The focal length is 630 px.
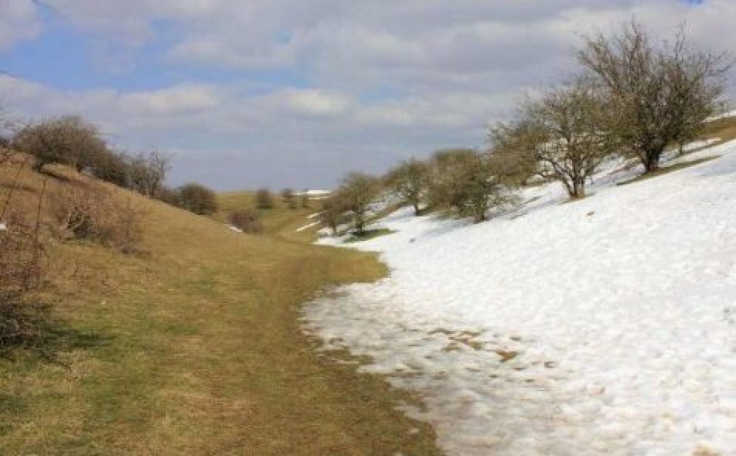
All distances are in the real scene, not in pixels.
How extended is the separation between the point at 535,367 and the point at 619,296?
15.2 feet

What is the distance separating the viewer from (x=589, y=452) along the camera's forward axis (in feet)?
26.4

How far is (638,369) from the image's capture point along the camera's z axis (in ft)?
35.6

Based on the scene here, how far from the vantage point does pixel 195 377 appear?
37.9ft

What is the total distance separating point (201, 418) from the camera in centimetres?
946

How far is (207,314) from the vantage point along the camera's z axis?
1791 cm

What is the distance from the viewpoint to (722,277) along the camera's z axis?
14.3m

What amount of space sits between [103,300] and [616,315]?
43.1 feet

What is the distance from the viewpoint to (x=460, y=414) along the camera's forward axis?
9750 mm

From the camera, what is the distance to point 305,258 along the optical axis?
35469mm

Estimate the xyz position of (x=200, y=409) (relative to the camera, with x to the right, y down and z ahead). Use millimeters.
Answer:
(-2623, 2840, 9875)

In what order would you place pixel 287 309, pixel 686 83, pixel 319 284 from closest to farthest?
1. pixel 287 309
2. pixel 319 284
3. pixel 686 83

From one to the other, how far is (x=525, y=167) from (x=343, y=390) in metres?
29.6

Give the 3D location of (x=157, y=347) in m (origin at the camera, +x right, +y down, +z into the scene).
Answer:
(-4.46, 2.54, 13.37)

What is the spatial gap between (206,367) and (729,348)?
375 inches

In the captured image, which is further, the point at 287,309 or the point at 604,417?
the point at 287,309

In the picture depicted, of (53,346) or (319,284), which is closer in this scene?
(53,346)

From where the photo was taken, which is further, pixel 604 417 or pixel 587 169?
pixel 587 169

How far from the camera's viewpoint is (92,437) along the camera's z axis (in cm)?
839

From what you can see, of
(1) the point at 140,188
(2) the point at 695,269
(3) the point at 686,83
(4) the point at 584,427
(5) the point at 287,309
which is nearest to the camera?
(4) the point at 584,427

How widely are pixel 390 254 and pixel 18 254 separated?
25638 millimetres

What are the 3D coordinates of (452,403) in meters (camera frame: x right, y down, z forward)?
(1.39, 2.86, 10.27)

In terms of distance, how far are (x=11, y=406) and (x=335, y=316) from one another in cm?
1025
